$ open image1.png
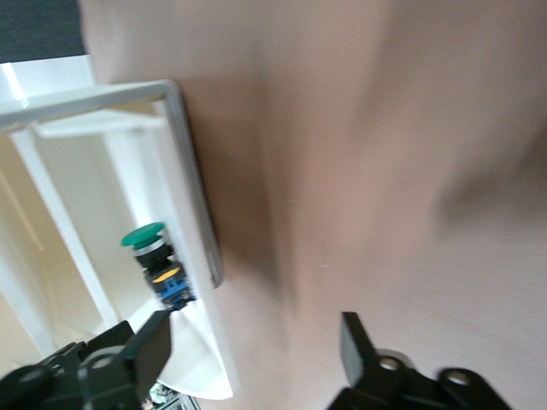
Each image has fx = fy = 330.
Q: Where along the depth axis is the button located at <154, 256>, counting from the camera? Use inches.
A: 12.1 inches
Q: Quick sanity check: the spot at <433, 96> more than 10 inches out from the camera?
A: No
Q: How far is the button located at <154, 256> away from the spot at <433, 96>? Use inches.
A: 10.3 inches
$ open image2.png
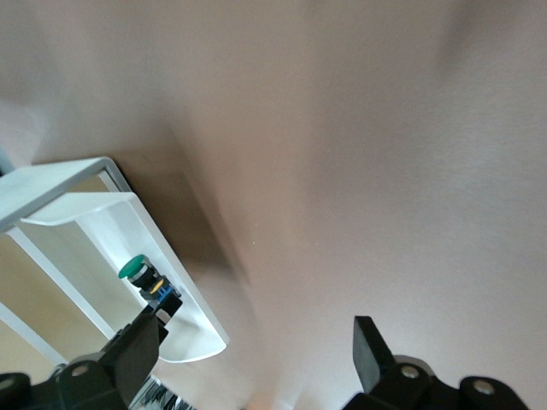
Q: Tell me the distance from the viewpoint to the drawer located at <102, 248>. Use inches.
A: 20.5 inches
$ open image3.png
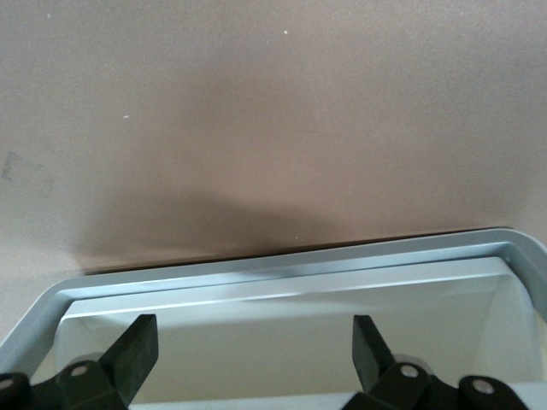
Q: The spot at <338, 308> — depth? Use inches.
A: 7.5 inches
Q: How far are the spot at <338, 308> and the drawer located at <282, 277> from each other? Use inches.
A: 1.5 inches
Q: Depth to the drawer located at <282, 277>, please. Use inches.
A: 7.5 inches
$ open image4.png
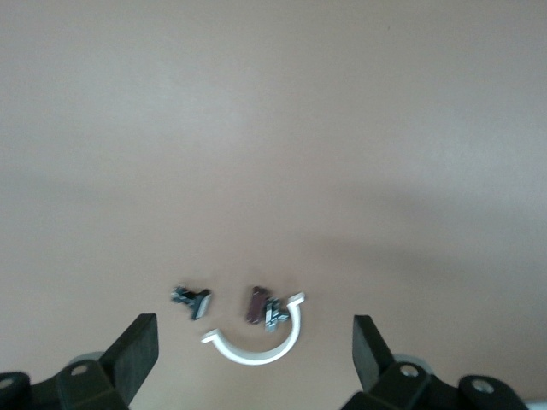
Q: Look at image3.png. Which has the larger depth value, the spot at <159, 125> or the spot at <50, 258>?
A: The spot at <50, 258>
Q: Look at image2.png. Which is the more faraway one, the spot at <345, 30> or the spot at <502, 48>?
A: The spot at <345, 30>
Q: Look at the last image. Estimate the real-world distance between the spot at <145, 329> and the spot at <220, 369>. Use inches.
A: 22.1 inches
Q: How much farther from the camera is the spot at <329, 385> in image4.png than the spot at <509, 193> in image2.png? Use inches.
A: 15.9 inches
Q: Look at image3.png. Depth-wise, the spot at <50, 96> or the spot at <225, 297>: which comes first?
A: The spot at <50, 96>
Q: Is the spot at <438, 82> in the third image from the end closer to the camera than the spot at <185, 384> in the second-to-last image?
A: Yes
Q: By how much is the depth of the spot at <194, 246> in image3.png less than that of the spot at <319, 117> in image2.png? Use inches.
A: 2.7 inches
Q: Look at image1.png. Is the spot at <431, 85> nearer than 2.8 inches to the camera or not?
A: No
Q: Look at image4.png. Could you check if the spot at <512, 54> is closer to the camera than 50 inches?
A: Yes
